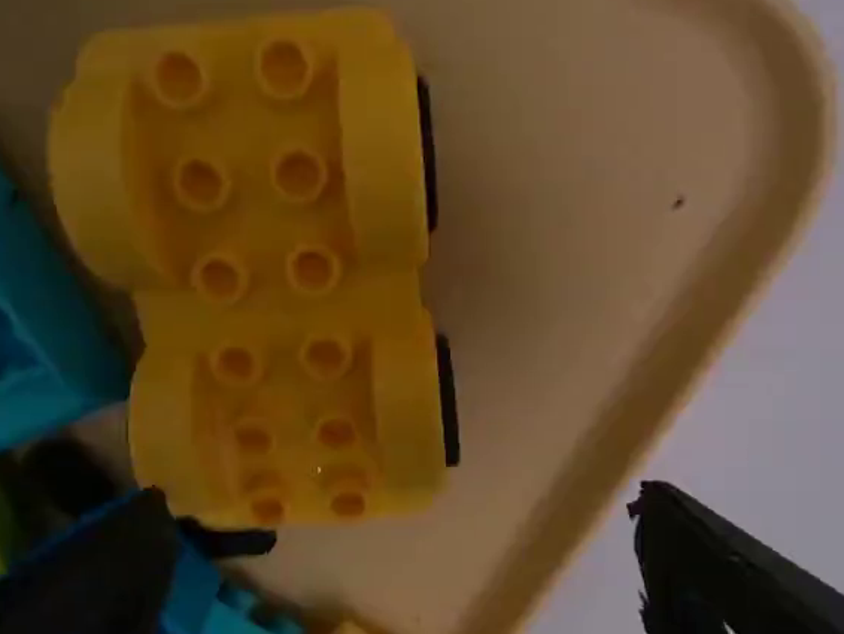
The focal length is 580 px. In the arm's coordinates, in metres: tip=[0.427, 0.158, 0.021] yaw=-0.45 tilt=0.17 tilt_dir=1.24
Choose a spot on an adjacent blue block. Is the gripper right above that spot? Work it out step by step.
Adjacent blue block: pixel (14, 358)
Spot straight below the gripper: (407, 477)
Error right in the picture ≈ -0.073 m
Error up in the picture ≈ 0.022 m
Picture right, in the arm's axes = (cos(yaw), sin(yaw)) = (cos(-0.45), sin(-0.45)) = (0.900, -0.435)
Picture up, in the arm's axes = (-sin(yaw), cos(yaw)) = (0.435, 0.900)
Move = error right × picture right + error up × picture up = -0.073 × (0.900, -0.435) + 0.022 × (0.435, 0.900) = (-0.056, 0.052) m
Goal = tip + move = (0.427, 0.158) + (-0.056, 0.052) = (0.371, 0.210) m
Length of the move = √((-0.056)² + 0.052²) = 0.076 m
Lined up (within 0.02 m)? 0.076 ≥ 0.02, so no
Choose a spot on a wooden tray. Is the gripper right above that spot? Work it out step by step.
Wooden tray: pixel (634, 117)
Spot straight below the gripper: (407, 477)
Error right in the picture ≈ 0.044 m
Error up in the picture ≈ 0.063 m
Picture right, in the arm's axes = (cos(yaw), sin(yaw)) = (cos(-0.45), sin(-0.45)) = (0.900, -0.435)
Picture up, in the arm's axes = (-sin(yaw), cos(yaw)) = (0.435, 0.900)
Move = error right × picture right + error up × picture up = 0.044 × (0.900, -0.435) + 0.063 × (0.435, 0.900) = (0.067, 0.038) m
Goal = tip + move = (0.427, 0.158) + (0.067, 0.038) = (0.494, 0.196) m
Length of the move = √(0.067² + 0.038²) = 0.077 m
Lined up (within 0.02 m)? 0.077 ≥ 0.02, so no
